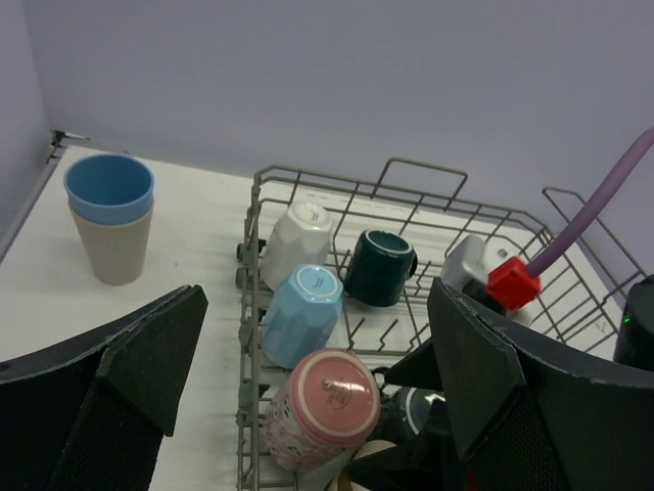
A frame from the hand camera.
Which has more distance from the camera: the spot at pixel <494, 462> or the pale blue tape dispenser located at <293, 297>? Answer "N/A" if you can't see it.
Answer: N/A
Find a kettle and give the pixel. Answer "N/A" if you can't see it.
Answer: N/A
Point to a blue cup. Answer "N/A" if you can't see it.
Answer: <110, 186>
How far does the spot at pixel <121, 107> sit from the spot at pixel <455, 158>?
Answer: approximately 24.4 inches
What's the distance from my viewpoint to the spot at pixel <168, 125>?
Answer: approximately 26.7 inches
